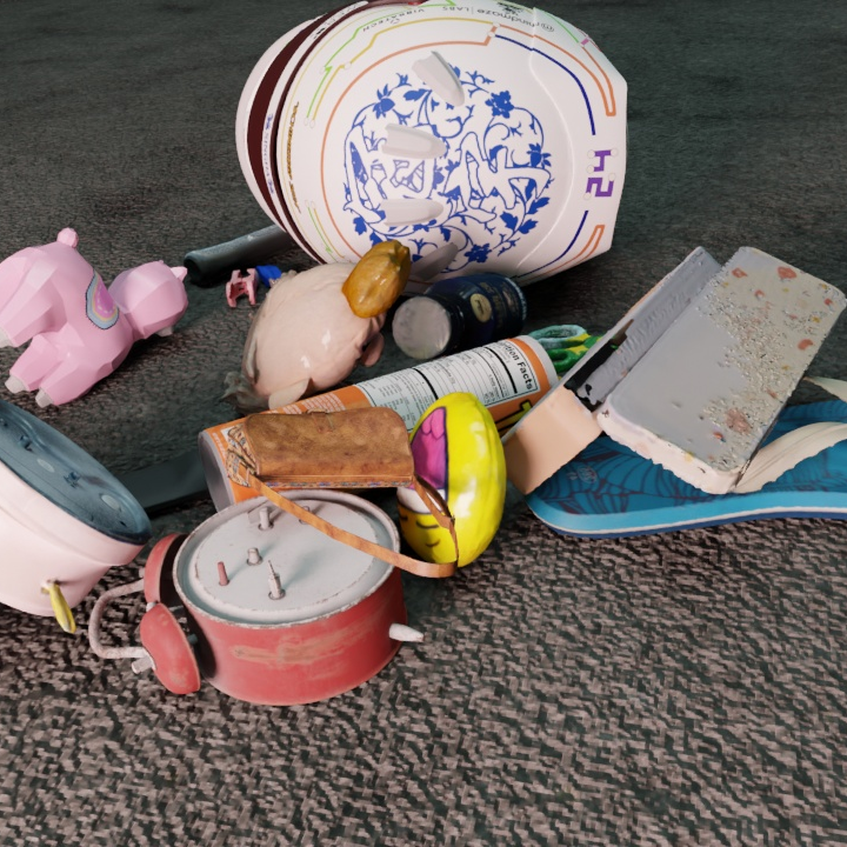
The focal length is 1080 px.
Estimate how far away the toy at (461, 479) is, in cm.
56.8
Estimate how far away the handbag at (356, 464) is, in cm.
50.1
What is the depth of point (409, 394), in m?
0.613
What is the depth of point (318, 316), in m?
0.673
